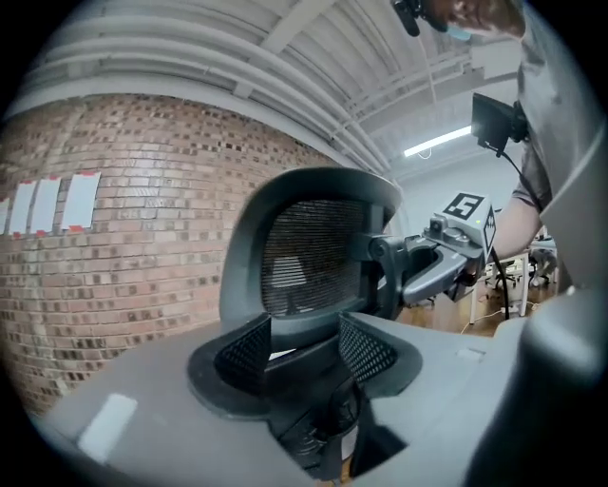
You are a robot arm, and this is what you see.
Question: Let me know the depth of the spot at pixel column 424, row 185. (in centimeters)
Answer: 245.8 centimeters.

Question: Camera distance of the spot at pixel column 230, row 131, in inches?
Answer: 34.2 inches.

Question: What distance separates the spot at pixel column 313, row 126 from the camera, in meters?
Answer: 1.533 meters.

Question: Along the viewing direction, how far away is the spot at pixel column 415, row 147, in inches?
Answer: 61.1 inches.

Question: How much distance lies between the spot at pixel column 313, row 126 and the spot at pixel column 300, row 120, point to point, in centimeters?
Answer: 20.3 centimeters.

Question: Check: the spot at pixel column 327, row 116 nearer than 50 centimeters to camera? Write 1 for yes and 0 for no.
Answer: 0

